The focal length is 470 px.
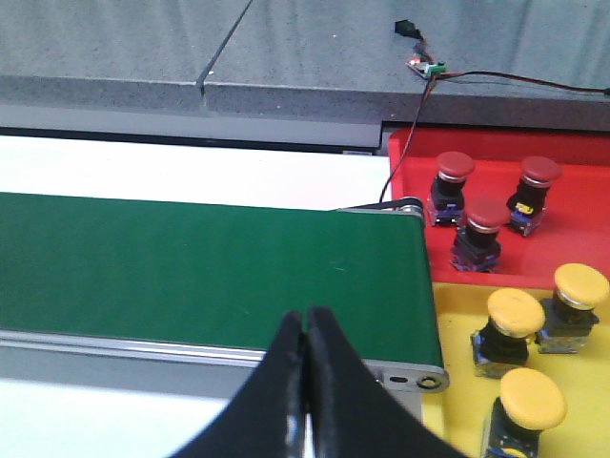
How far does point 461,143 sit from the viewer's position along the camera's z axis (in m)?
0.58

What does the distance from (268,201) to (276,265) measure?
0.586 feet

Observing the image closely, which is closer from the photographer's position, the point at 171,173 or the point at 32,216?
the point at 32,216

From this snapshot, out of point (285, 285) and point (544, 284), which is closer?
point (285, 285)

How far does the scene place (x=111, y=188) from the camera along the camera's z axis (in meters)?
0.57

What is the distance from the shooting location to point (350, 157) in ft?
1.99

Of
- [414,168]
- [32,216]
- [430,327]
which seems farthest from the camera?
[414,168]

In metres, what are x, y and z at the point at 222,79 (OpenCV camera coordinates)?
(-0.096, -0.166, 0.566)

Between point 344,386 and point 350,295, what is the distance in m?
0.28

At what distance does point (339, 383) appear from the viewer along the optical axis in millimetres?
81

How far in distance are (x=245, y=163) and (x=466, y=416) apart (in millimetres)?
384

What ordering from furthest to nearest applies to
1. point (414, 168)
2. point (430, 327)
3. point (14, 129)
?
point (14, 129) > point (414, 168) > point (430, 327)

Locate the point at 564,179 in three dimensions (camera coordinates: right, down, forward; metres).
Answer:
(0.310, -0.045, 0.560)

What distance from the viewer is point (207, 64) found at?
0.60 m

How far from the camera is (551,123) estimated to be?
54.3 centimetres

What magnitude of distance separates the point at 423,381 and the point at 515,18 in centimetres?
62.0

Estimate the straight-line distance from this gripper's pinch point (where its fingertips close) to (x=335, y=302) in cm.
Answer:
23.6

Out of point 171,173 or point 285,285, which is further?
point 171,173

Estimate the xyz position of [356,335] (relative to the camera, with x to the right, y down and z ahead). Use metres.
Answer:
(0.038, 0.082, 0.328)

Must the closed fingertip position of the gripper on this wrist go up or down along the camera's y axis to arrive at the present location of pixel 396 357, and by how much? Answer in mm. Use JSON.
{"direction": "down", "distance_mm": 61}

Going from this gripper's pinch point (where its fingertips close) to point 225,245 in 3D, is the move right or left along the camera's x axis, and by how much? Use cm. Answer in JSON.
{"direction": "left", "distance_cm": 6.7}

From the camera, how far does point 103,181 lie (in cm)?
57.8

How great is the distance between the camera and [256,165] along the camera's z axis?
59.9 cm

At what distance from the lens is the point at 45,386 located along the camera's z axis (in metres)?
0.38

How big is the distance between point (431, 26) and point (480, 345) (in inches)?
19.76

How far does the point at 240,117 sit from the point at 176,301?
12.38 inches

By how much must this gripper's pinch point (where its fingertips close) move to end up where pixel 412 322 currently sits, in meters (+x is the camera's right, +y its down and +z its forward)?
(0.075, 0.043, 0.218)
